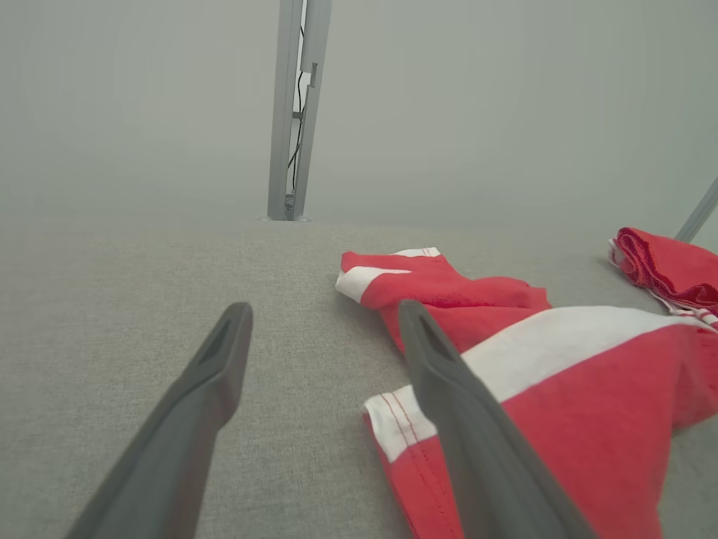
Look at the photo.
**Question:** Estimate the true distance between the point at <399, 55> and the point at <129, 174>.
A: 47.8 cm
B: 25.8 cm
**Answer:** A

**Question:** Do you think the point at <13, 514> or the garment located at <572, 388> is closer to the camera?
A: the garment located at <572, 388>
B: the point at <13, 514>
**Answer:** B

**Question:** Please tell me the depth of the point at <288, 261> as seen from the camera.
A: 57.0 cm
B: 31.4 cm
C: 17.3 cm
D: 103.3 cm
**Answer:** B

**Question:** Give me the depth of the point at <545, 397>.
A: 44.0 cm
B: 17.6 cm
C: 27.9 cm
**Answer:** B

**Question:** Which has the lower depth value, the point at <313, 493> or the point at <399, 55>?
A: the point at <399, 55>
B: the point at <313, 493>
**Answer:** B

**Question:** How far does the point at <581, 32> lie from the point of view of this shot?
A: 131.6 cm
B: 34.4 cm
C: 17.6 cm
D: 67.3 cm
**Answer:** D

